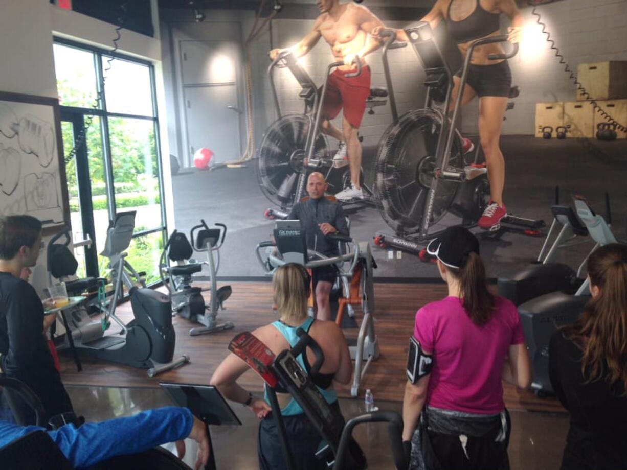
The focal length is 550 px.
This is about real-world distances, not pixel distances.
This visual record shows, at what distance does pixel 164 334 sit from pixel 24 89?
265 cm

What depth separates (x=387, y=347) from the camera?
4.96 meters

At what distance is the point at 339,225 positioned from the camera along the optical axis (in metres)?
5.33

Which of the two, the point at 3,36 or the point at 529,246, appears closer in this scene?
the point at 3,36

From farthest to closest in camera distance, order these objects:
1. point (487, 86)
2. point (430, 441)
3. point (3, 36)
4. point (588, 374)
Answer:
point (487, 86), point (3, 36), point (430, 441), point (588, 374)

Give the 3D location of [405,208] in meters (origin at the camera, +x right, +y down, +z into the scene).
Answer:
(1.21, -0.35, 7.24)

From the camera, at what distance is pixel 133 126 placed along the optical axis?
291 inches

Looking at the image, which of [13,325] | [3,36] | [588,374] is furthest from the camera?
[3,36]

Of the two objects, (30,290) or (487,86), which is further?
(487,86)

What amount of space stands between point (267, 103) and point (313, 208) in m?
2.92

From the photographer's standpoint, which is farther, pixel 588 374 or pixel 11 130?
pixel 11 130

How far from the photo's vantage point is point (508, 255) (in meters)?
6.97

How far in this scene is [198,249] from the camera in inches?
229

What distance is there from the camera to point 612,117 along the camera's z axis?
655cm

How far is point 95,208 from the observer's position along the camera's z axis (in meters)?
6.62

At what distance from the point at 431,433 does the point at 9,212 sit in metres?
4.39

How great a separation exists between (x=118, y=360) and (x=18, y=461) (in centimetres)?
409

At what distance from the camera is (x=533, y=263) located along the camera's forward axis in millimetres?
4676

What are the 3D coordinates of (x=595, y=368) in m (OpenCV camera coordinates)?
(0.77, 0.36, 1.50)

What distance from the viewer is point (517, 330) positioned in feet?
6.05

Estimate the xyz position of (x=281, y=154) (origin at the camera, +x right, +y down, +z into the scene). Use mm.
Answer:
(-451, -1137, 7742)

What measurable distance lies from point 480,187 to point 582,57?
6.35ft

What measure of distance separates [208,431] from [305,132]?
242 inches
